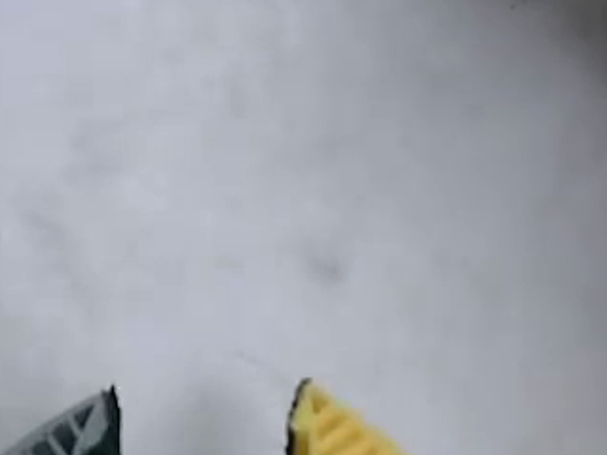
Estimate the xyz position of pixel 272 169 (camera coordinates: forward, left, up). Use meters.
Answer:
(0.196, 0.007, 0.013)

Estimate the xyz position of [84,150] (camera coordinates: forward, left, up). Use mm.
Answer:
(211, 55, 19)

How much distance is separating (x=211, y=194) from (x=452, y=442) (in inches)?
2.99

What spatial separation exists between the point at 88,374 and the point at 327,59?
0.09 metres

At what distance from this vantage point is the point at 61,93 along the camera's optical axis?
0.708 feet

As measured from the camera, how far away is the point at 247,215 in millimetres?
194

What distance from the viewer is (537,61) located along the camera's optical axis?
0.19 meters

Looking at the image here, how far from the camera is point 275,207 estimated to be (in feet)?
0.63

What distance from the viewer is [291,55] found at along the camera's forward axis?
0.20 meters

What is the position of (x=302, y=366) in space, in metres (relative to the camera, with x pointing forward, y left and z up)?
(0.182, 0.000, -0.030)

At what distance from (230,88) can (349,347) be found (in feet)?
0.23

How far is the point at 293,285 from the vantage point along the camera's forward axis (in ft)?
0.61

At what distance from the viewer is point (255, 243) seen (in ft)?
0.63

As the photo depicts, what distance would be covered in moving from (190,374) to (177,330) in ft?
0.04

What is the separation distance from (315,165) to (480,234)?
0.04 meters

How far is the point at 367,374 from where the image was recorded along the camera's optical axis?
0.584 feet

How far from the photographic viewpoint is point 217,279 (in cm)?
19.2

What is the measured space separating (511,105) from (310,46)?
1.84 inches
